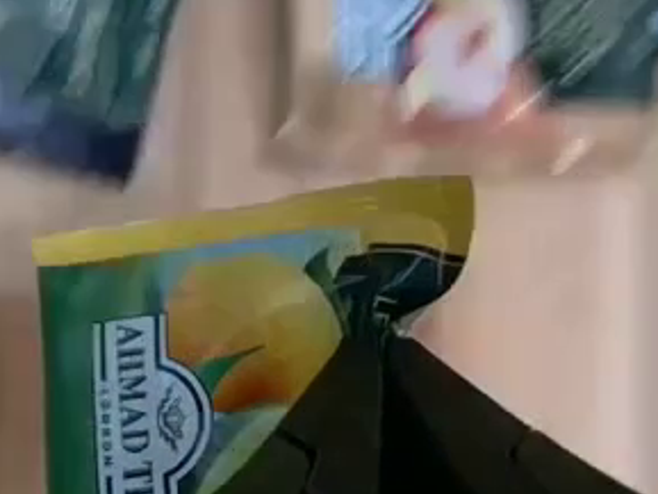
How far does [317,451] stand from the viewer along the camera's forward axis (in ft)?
0.23

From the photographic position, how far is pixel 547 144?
14.6 cm

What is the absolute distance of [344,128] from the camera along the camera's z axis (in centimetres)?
13.6

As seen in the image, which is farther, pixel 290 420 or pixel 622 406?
pixel 622 406

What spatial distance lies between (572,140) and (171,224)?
8.2cm

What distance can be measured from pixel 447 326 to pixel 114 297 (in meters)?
0.06

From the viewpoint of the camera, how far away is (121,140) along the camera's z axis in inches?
5.07

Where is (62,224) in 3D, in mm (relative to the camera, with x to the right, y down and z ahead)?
(-46, -4, 126)

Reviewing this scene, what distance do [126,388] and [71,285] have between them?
20 mm

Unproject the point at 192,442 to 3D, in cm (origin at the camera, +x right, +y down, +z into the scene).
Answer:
(-2.0, 2.8, 10.7)

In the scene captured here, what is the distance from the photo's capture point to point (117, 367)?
112 millimetres

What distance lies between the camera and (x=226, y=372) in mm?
109

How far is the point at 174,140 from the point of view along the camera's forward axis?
131mm

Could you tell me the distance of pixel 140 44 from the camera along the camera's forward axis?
0.13 metres

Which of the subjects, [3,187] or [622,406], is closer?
[3,187]

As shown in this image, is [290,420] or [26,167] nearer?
[290,420]

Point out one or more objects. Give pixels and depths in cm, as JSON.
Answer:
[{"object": "shiny yellow-green sachet", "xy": [203, 388], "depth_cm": 10.9}]

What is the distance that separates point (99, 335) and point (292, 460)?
57 mm
